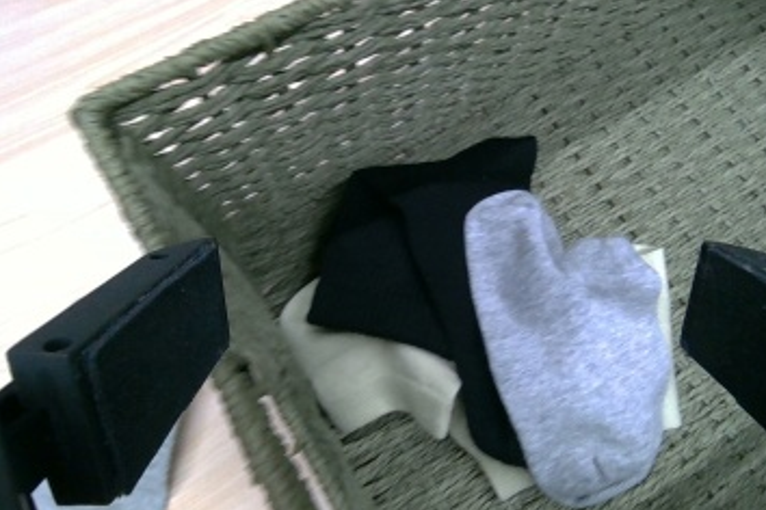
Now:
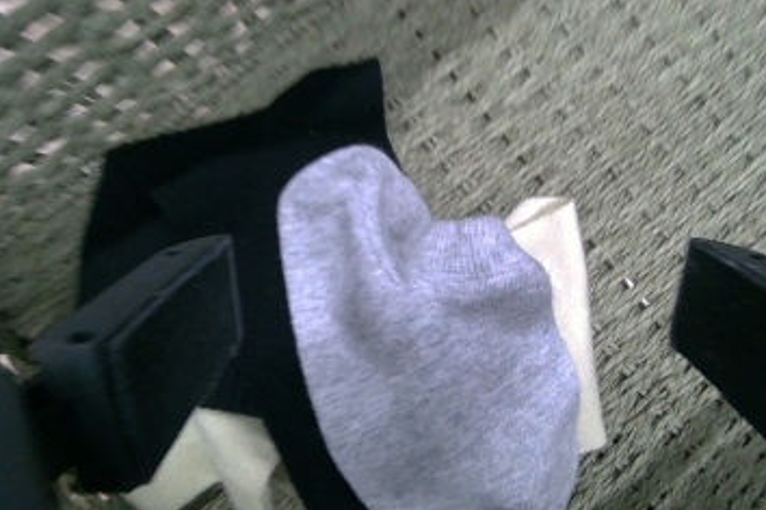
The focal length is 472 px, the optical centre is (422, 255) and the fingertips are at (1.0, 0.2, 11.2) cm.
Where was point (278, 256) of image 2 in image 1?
[464, 253]
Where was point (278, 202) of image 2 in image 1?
[465, 218]
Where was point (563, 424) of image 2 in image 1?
[658, 391]
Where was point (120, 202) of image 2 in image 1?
[360, 204]
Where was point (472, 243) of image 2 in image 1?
[613, 250]
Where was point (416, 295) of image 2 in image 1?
[572, 280]
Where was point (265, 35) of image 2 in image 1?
[453, 113]
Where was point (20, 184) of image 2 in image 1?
[292, 185]
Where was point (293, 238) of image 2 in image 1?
[475, 242]
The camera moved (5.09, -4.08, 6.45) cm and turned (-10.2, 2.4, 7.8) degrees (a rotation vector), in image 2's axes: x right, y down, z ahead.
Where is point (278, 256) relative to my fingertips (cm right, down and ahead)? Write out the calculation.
Match in image 1: (464, 253)
Lens distortion: small
With the camera's turn undone = (464, 253) rotated by (10.2, -2.4, -7.8) degrees = (438, 164)
Shift in x = 438 - 278 = 160 px
Pixels from centre = 438 - 422 = 16 px
Depth = (focal length * move right - pixels from centre * move ahead) / shift = (472 * 5.09 - 16 * 6.45) / 160 = (2402.48 - 103.2) / 160 = 2299.28 / 160 = 14.4 cm
Right of the camera = (x - centre x) * depth / focal length = (278 - 422) * 14.4 / 472 = -4.4 cm
Down from the camera = (y - centre y) * depth / focal length = (256 - 255) * 14.4 / 472 = 0.0 cm
Offset = (right, down, depth) - fingertips = (-4.4, 0.0, 14.4) - (1.0, 0.2, 11.2) = (-5.4, -0.2, 3.2) cm
Between the fingers? no
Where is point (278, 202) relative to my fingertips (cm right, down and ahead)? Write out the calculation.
Match in image 1: (465, 218)
Lens distortion: small
With the camera's turn undone = (465, 218) rotated by (10.2, -2.4, -7.8) degrees = (435, 127)
Shift in x = 435 - 278 = 157 px
Pixels from centre = 435 - 422 = 13 px
Depth = (focal length * move right - pixels from centre * move ahead) / shift = (472 * 5.09 - 13 * 6.45) / 157 = (2402.48 - 83.85) / 157 = 2318.63 / 157 = 14.8 cm
Right of the camera = (x - centre x) * depth / focal length = (278 - 422) * 14.8 / 472 = -4.5 cm
Down from the camera = (y - centre y) * depth / focal length = (202 - 255) * 14.8 / 472 = -1.7 cm
Offset = (right, down, depth) - fingertips = (-4.5, -1.7, 14.8) - (1.0, 0.2, 11.2) = (-5.5, -1.9, 3.6) cm
Between the fingers? no
